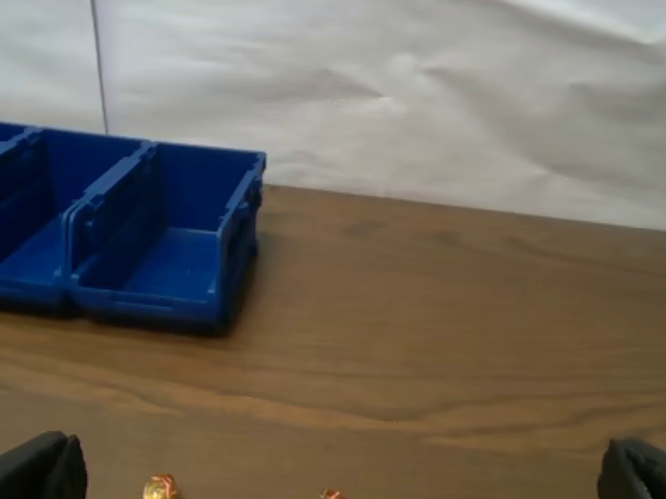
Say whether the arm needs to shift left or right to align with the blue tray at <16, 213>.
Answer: left
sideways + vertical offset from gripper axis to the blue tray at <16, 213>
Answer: 10.8 inches left and 3.9 inches down
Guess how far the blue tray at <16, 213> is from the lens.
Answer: roughly 17.6 inches
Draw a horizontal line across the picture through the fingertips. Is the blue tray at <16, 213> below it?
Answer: no
